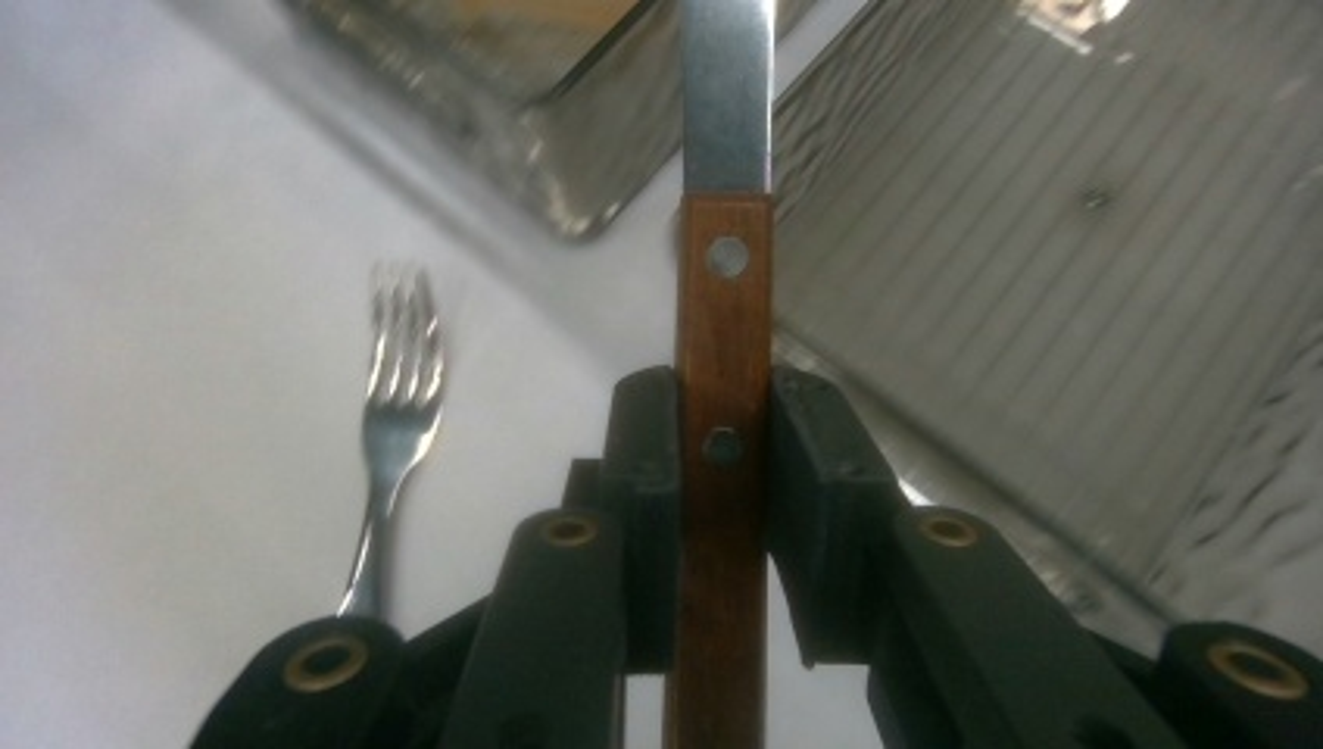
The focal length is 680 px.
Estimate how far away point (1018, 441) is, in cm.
20.4
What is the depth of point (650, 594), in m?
0.070
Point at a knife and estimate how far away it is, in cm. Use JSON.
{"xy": [712, 666], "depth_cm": 8.7}
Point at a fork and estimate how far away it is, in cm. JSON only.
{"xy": [407, 379], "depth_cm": 21.6}
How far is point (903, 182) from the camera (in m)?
0.227
